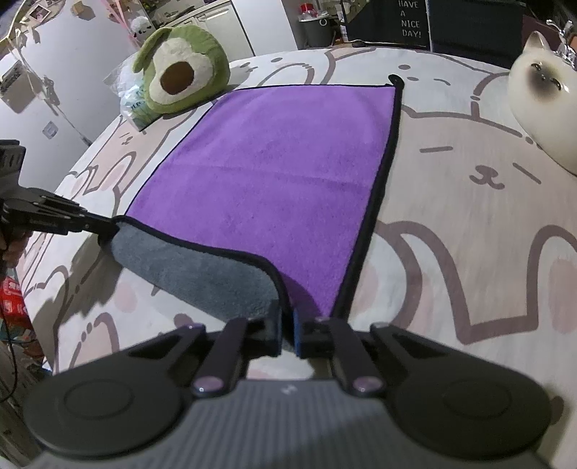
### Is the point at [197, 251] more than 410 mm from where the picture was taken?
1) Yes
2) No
2

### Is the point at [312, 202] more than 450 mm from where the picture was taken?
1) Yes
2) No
2

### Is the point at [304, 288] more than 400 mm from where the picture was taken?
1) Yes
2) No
2

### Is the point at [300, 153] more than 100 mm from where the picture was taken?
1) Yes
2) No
1

